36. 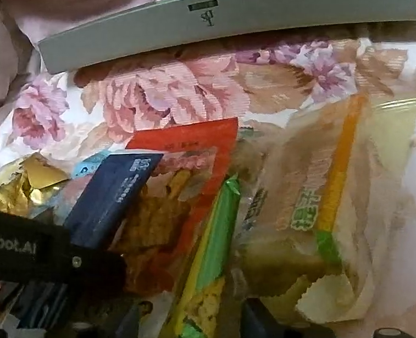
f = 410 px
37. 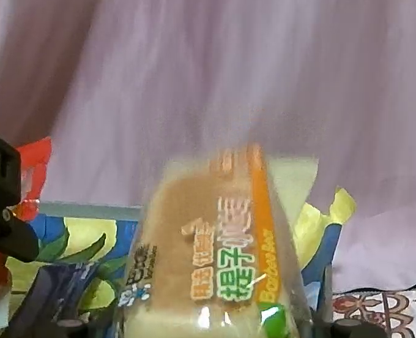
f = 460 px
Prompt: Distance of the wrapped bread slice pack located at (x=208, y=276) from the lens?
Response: 0.102 m.

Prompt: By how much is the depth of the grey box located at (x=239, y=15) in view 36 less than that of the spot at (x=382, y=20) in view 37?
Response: 0.107 m.

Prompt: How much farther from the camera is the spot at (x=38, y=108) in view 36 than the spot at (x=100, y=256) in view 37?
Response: 0.062 m.

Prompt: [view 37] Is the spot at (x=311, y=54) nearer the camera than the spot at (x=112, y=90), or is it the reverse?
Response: The spot at (x=311, y=54).

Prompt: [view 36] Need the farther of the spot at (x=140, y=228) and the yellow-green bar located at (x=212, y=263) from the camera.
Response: The spot at (x=140, y=228).

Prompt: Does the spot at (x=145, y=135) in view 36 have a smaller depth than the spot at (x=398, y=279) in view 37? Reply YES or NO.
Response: YES.

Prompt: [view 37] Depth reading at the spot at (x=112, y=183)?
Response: 0.469 m.

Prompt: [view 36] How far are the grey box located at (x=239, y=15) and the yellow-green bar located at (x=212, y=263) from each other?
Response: 0.200 m.

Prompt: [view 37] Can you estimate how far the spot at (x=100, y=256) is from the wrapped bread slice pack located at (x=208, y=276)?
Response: 0.273 m.

